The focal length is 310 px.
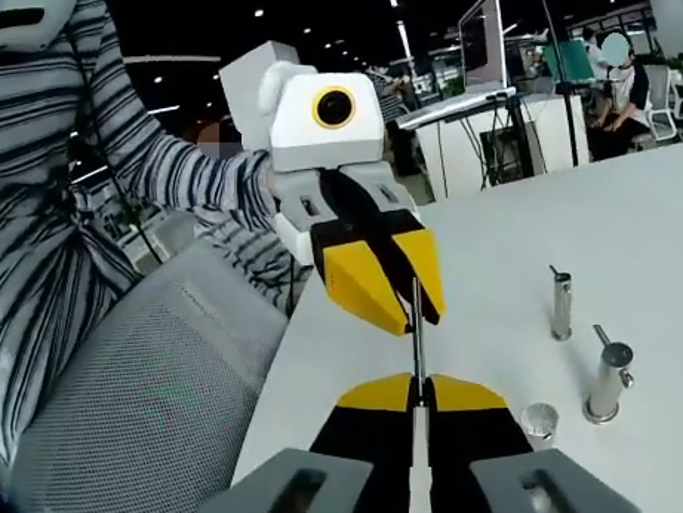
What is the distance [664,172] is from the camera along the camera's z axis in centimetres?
32.4

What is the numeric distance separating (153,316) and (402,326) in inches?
11.20

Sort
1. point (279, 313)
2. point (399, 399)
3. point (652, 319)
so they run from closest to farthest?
point (399, 399) < point (652, 319) < point (279, 313)

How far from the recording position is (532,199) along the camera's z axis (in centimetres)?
44.1

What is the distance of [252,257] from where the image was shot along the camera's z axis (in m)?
0.930

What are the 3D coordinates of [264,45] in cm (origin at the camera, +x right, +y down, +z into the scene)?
(-116.6, -271.4, 338.2)

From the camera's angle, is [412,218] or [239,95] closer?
[412,218]

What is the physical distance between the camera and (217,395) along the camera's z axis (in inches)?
11.13

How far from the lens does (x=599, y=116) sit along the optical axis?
1.493 meters

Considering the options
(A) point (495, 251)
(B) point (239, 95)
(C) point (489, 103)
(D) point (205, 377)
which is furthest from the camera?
(B) point (239, 95)

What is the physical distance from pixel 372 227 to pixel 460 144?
1.947 meters

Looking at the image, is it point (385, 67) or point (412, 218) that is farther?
point (385, 67)

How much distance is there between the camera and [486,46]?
54.6 centimetres

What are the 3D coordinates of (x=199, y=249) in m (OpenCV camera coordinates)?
(-0.191, -0.006, 0.388)

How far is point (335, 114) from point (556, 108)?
205.3 cm

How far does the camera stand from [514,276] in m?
0.304

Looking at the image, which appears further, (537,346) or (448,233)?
(448,233)

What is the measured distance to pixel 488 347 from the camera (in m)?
0.240

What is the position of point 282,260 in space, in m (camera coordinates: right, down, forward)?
(-0.194, 0.013, 1.013)

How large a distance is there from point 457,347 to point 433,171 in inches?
76.05

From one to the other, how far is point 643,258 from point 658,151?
47.4 cm

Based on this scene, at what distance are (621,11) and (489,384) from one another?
6.250 meters

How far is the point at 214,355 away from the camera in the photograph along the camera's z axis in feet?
1.017
